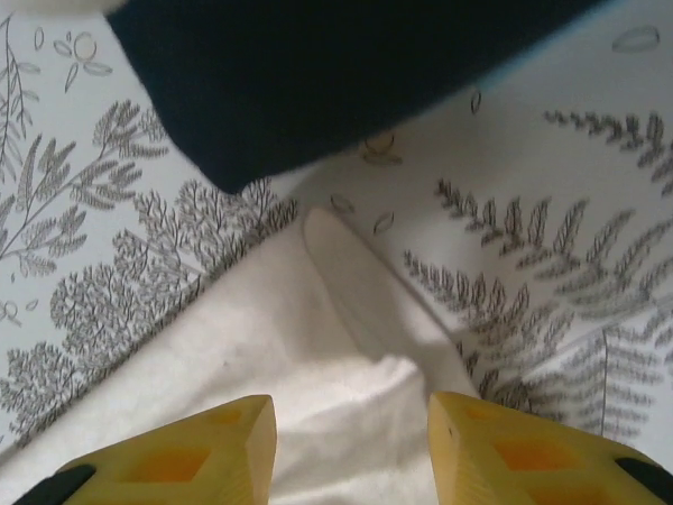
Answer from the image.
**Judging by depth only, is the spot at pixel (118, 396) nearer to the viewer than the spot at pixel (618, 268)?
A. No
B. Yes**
A

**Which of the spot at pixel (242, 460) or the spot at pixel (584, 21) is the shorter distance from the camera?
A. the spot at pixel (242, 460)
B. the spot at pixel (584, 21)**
A

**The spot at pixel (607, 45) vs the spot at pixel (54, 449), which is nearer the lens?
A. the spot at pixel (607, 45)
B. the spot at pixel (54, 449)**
A

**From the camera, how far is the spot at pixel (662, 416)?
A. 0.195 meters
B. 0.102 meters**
B

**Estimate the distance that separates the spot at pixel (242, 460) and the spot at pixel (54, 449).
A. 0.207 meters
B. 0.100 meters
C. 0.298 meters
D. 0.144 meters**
D

